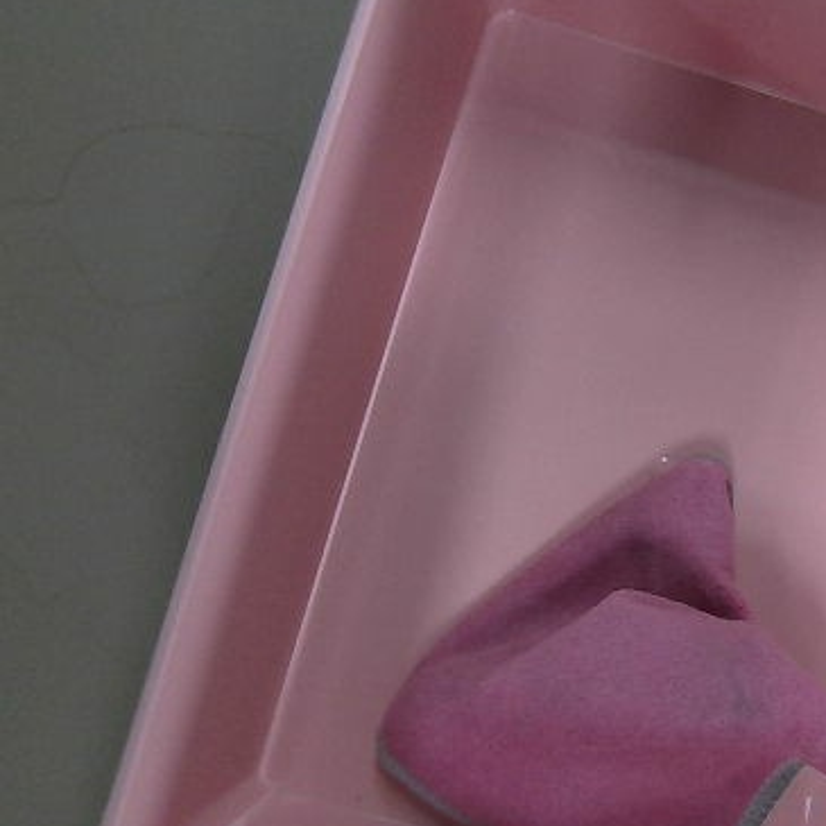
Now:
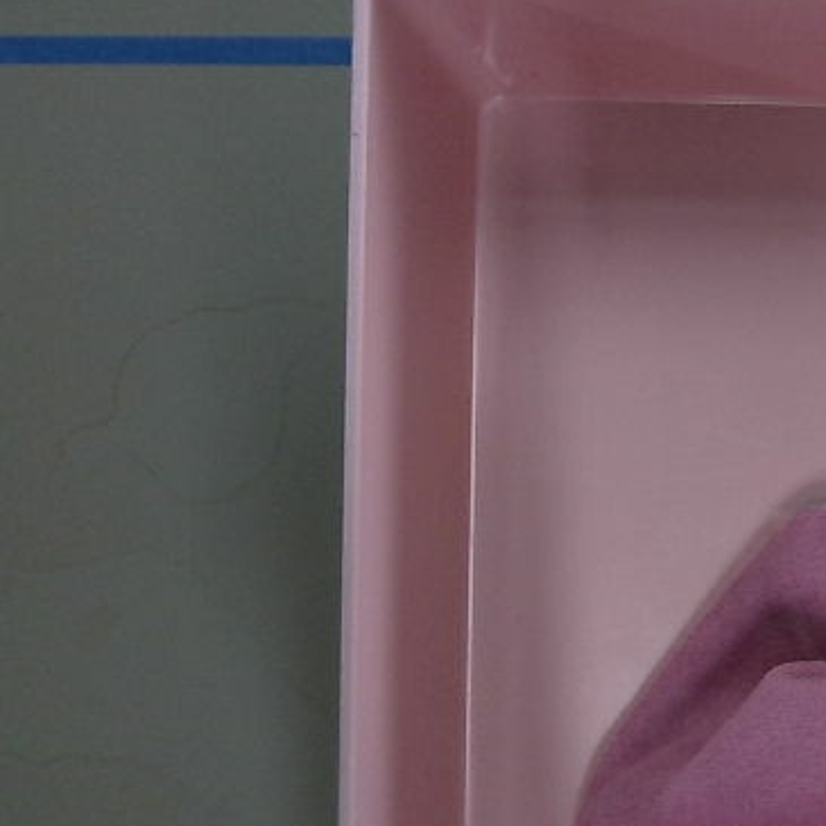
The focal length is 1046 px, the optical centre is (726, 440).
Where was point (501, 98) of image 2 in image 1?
[514, 12]
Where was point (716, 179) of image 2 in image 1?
[690, 143]
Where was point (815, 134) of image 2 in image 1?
[791, 129]
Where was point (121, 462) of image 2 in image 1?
[53, 243]
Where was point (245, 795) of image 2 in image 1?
[80, 592]
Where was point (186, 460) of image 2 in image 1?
[118, 258]
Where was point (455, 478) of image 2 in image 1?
[372, 341]
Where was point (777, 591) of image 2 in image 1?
[643, 527]
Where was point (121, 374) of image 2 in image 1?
[79, 161]
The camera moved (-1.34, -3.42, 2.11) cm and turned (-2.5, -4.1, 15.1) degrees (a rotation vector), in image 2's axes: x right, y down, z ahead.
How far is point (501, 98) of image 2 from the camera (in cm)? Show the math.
Match in image 1: (514, 12)
Lens distortion: small
Corrected for the turn = (514, 12) rotated by (2.5, 4.1, -15.1) degrees = (477, 26)
Disparity in y = 26 - 98 = -72 px
Pixels from centre = 26 - 440 = -414 px
Depth = (focal length * move down - pixels from centre * move ahead) / disparity = (1046 * (-3.42) - (-414) * 2.11) / (-72) = (-3577.32 - (-873.54)) / (-72) = -2703.78 / (-72) = 37.6 cm
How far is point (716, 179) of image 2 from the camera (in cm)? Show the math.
Match in image 1: (690, 143)
Lens distortion: small
Corrected for the turn = (690, 143) rotated by (2.5, 4.1, -15.1) degrees = (681, 104)
Disparity in y = 104 - 179 = -75 px
Pixels from centre = 104 - 440 = -336 px
Depth = (focal length * move down - pixels from centre * move ahead) / disparity = (1046 * (-3.42) - (-336) * 2.11) / (-75) = (-3577.32 - (-708.96)) / (-75) = -2868.36 / (-75) = 38.2 cm
